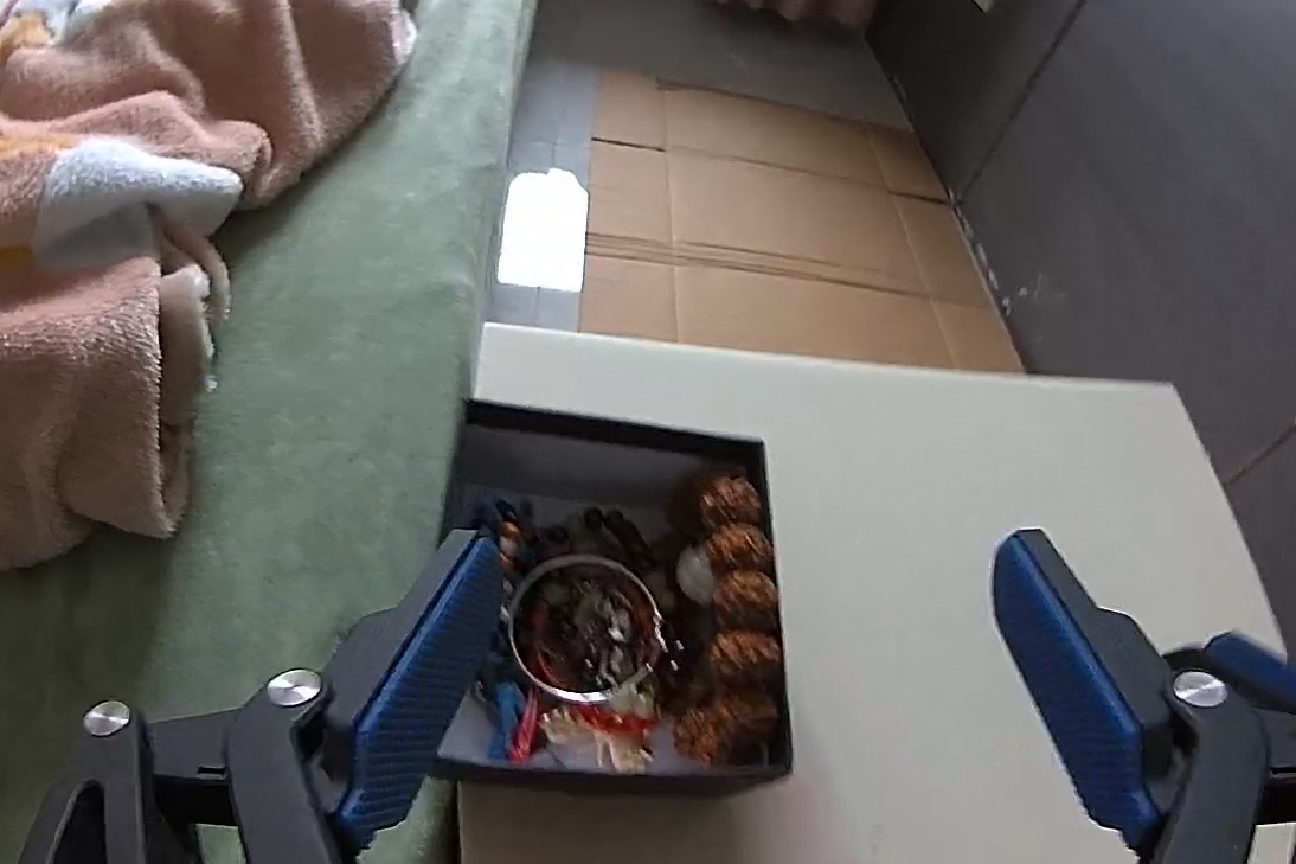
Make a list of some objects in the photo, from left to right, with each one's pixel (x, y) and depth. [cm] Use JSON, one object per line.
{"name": "black open box", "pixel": [555, 460], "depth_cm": 24.6}
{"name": "flattened cardboard box", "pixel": [717, 219], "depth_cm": 112.6}

